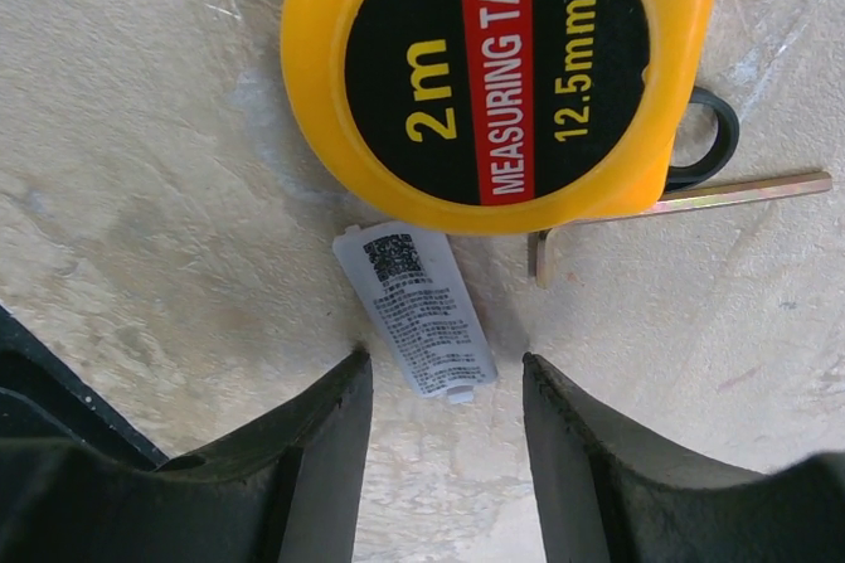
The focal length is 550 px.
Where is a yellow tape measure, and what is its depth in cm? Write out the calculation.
Location: (490, 74)
Opposite edges: (290, 96), (689, 96)
Apparent size = 689 - 290 = 399 px
Real size ≈ 5.4 cm
Depth = focal length × real size / apparent size = 550 × 5.4 / 399 = 7.4 cm
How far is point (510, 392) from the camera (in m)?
0.168
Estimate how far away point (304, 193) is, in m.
0.108
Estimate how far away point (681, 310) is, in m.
0.144
